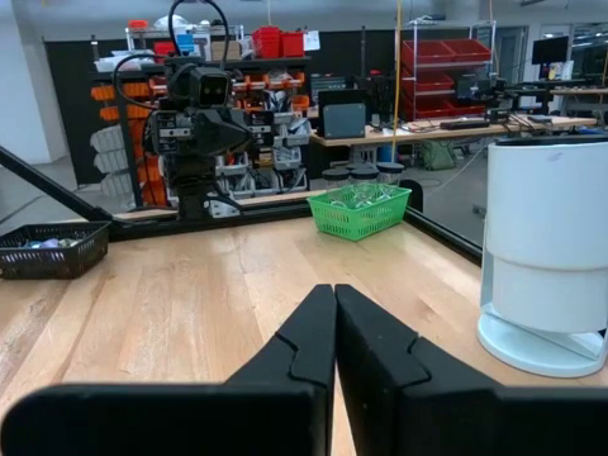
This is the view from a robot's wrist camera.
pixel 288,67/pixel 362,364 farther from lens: pixel 288,67
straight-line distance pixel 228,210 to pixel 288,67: 67.6 inches
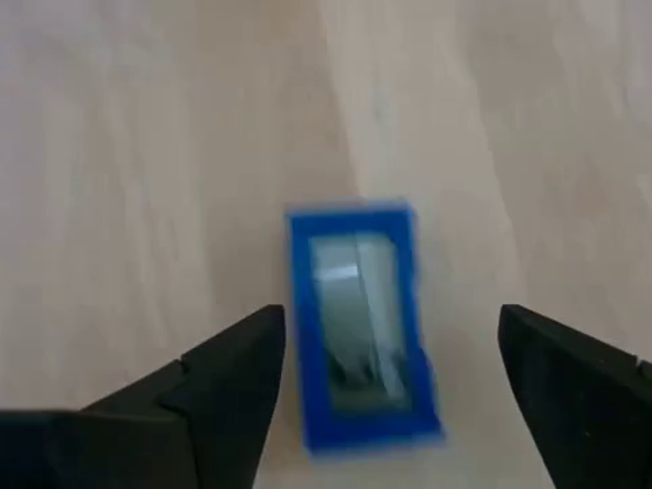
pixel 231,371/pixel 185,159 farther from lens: pixel 185,159
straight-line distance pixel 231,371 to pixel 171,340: 2.4 inches
